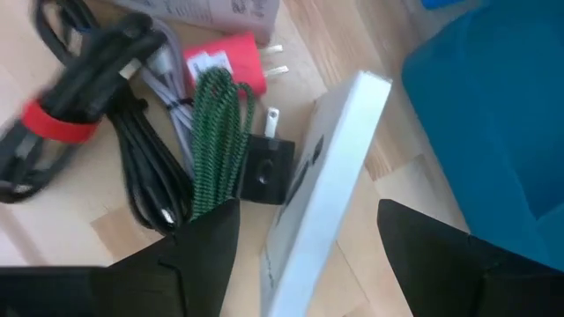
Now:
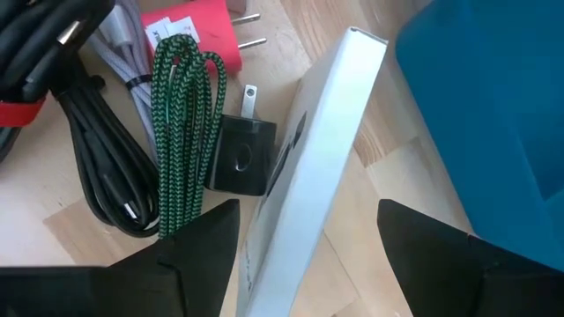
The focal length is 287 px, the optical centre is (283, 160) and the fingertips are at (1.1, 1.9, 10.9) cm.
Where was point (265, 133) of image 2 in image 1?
[285, 150]
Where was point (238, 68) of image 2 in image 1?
[262, 92]
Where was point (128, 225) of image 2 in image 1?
[166, 229]
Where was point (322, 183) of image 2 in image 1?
[336, 196]
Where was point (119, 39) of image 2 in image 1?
[163, 69]
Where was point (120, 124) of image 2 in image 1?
[161, 142]
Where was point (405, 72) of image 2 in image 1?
[411, 97]
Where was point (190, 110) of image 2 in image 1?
[223, 131]
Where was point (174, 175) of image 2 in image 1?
[208, 186]
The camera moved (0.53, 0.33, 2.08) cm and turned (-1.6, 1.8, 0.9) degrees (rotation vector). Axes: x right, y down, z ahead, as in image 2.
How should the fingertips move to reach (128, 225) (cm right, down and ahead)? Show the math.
Match in image 1: (166, 229)
Lens distortion: small
Without the rotation = (166, 229) rotated by (1.6, -1.8, -0.9) degrees = (157, 223)
Shift in x = 157 − 128 = 29 px
Pixels from centre = 157 − 283 = -126 px
Depth = (focal length × move right − pixels from centre × move ahead) / shift = (287 × 0.53 − (-126) × 2.08) / 29 = (152.11 − (-262.08)) / 29 = 414.19 / 29 = 14.3 cm
Right of the camera = (x − centre x) × depth / focal length = (128 − 283) × 14.3 / 287 = -7.7 cm
Down from the camera = (y − centre y) × depth / focal length = (225 − 160) × 14.3 / 287 = 3.2 cm
From the fingertips = (right, down, depth) − fingertips = (-7.7, 3.2, 14.3) − (1.1, 1.9, 10.9) = (-8.8, 1.3, 3.4) cm
Between the fingers? no
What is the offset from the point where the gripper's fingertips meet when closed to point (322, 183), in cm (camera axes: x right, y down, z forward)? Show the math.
Match in image 1: (336, 196)
Lens distortion: small
Without the rotation = (336, 196) rotated by (1.6, -1.8, -0.9) degrees = (327, 187)
Shift in x = 327 − 322 = 5 px, too small to triangulate
Depth ≈ 9.4 cm
Right of the camera = (x − centre x) × depth / focal length = (322 − 283) × 9.4 / 287 = 1.3 cm
Down from the camera = (y − centre y) × depth / focal length = (183 − 160) × 9.4 / 287 = 0.8 cm
From the fingertips = (right, down, depth) − fingertips = (1.3, 0.8, 9.4) − (1.1, 1.9, 10.9) = (0.2, -1.1, -1.5) cm
Between the fingers? maybe
